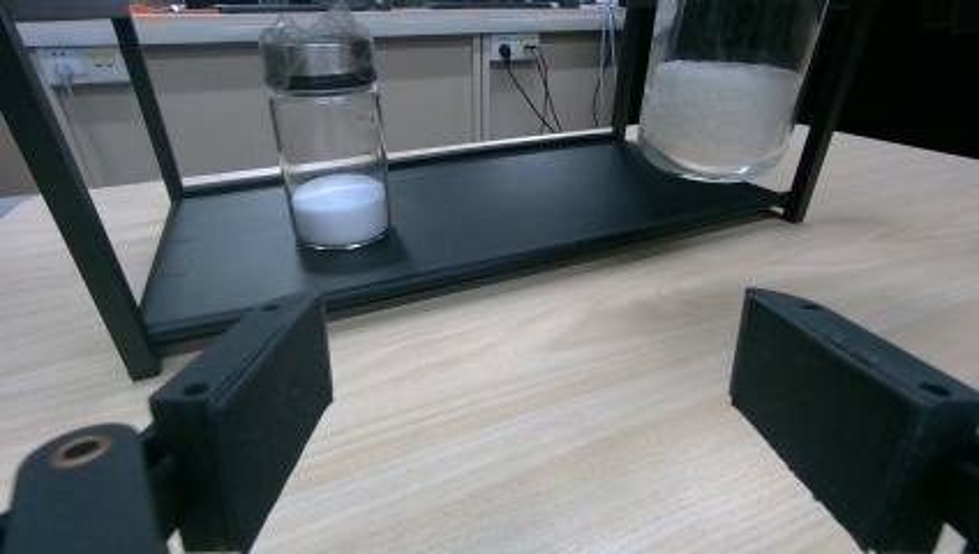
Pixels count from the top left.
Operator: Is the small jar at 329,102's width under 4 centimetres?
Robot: nope
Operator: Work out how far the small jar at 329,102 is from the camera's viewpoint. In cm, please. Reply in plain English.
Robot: Looking through the camera, the small jar at 329,102 is about 24.4 centimetres away.
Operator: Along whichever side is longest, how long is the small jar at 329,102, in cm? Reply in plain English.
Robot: The true length of the small jar at 329,102, not its pixel size, is 10.2 centimetres.
